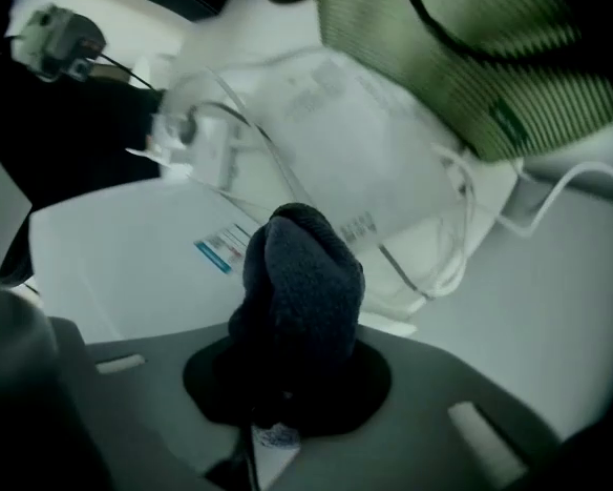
### So how far away from us is the dark blue cloth at pixel x=307, y=267 in this picture?
0.08 meters

### So how far away from us is pixel x=207, y=335 in this picture?
0.08 meters

### So how far away from us is pixel x=318, y=277 in this picture?
0.08 meters

### So how far away from us is pixel x=265, y=215 in this picture?
0.23 meters

### So how far away from us is pixel x=308, y=139 in this picture?
0.15 meters

